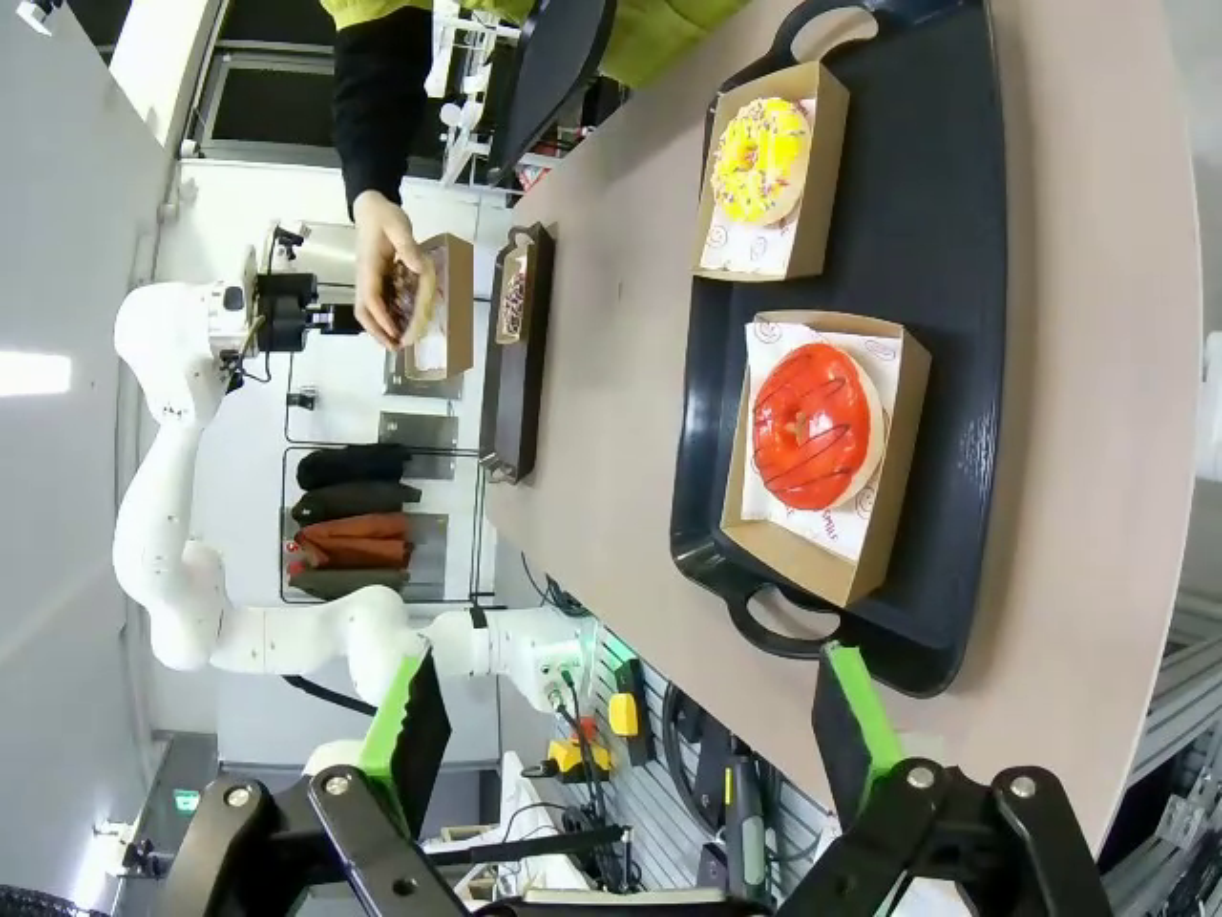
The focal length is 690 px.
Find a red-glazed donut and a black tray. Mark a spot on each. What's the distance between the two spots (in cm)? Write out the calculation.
Red-glazed donut: pixel (816, 415), depth ~ 36.3 cm
Black tray: pixel (919, 220), depth ~ 33.7 cm
Difference across the image ~ 12.2 cm
Depth difference = 36.3 - 33.7 = 2.6 cm
Straight-line distance = sqrt(difference across the image**2 + depth difference**2) = sqrt(12.2**2 + 2.6**2) = 12.5 cm
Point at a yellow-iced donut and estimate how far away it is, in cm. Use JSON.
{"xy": [760, 157], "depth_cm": 41.4}
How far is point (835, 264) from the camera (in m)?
0.40
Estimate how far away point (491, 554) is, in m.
4.67
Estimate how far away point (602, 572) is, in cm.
73.6
